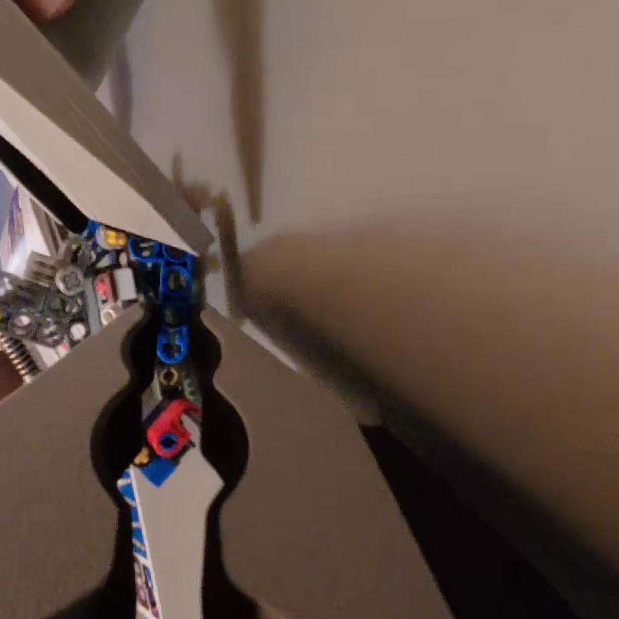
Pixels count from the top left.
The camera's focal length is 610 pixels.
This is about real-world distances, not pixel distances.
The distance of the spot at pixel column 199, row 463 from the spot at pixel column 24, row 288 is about 7.7 cm.
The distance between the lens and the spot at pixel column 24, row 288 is 16.2 cm.
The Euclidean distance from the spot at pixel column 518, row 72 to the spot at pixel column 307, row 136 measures 4.5 cm.
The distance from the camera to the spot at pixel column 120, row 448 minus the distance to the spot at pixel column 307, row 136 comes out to -2.8 cm.
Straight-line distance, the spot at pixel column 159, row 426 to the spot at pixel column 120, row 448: 5.8 cm.
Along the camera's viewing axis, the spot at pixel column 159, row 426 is 15.3 cm out.
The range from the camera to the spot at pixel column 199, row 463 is 19.0 cm.
